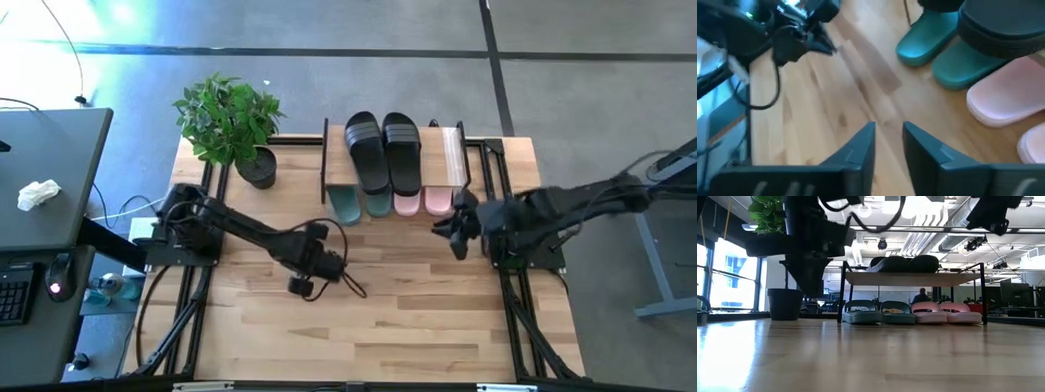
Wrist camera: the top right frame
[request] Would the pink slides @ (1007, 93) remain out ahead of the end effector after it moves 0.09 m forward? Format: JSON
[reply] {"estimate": true}
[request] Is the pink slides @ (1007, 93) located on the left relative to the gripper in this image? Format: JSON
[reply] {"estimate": false}
